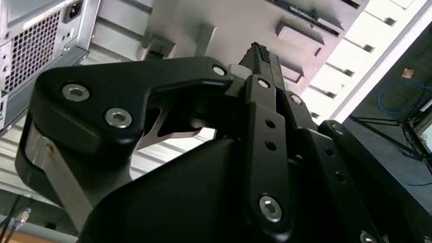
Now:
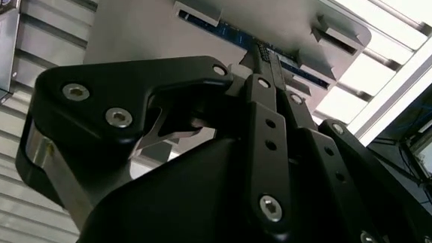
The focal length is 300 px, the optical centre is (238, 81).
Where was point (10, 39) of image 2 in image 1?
[95, 7]
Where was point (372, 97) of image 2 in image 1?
[373, 48]
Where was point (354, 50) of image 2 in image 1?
[358, 5]
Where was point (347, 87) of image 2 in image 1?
[353, 42]
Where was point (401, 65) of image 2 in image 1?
[395, 21]
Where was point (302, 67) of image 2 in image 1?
[318, 20]
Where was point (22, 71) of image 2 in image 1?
[99, 34]
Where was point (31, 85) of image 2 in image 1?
[104, 46]
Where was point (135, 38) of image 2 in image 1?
[191, 3]
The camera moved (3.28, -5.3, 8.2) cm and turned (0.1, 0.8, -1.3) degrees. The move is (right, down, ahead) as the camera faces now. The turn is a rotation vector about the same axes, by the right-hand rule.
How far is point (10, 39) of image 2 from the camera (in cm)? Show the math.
In image 1: (95, 7)
Lens distortion: small
With the camera's turn undone = (95, 7) rotated by (-0.1, -0.8, 1.3) degrees = (92, 4)
Parallax in x = 92 - 10 = 82 px
Pixels from centre = 92 - 238 = -146 px
Depth = (focal length * move right - pixels from centre * move ahead) / parallax = (300 * 3.28 - (-146) * 8.2) / 82 = (984 - (-1197.2)) / 82 = 2181.2 / 82 = 26.6 cm
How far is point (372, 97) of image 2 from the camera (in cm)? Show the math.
In image 1: (373, 48)
Lens distortion: small
With the camera's turn undone = (373, 48) rotated by (-0.1, -0.8, 1.3) degrees = (369, 52)
Parallax in y = 52 - 97 = -45 px
Pixels from centre = 52 - 81 = -29 px
Depth = (focal length * move down - pixels from centre * move ahead) / parallax = (300 * (-5.3) - (-29) * 8.2) / (-45) = (-1590 - (-237.8)) / (-45) = -1352.2 / (-45) = 30.0 cm
